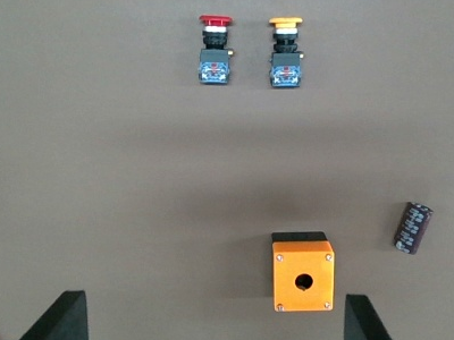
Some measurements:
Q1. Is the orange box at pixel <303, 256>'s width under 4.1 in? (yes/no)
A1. yes

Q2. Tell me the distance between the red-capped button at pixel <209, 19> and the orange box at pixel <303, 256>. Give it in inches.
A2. 11.8 in

